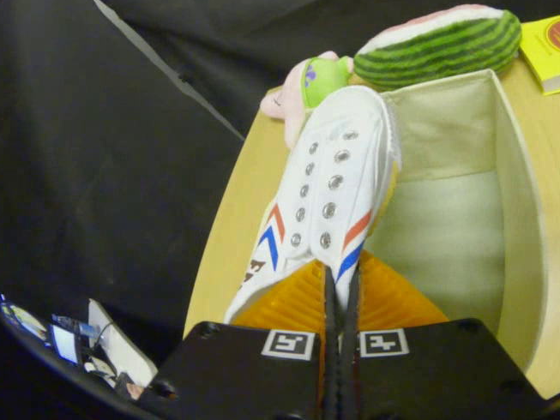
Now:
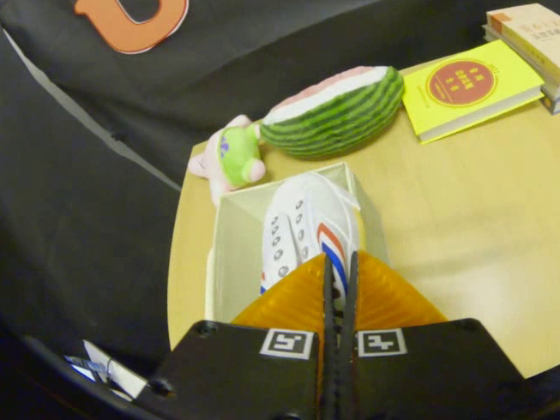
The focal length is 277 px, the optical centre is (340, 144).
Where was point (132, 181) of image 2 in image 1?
[192, 128]
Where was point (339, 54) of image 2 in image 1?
[444, 2]
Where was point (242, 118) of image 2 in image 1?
[330, 54]
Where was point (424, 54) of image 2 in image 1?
[533, 12]
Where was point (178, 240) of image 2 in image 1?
[231, 188]
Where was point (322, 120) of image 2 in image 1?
[437, 46]
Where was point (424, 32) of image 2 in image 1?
out of view
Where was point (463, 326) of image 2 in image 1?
on the gripper
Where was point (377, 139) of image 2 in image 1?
hidden
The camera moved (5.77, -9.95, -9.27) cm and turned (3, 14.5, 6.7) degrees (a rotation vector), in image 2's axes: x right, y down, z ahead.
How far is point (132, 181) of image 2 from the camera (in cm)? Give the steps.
Match in image 1: (192, 128)
Lens distortion: too large to triangulate
Depth by eye ≈ 74.8 cm
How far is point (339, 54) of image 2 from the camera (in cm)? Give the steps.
Match in image 1: (444, 2)
Lens distortion: too large to triangulate
Depth by eye ≈ 67.1 cm
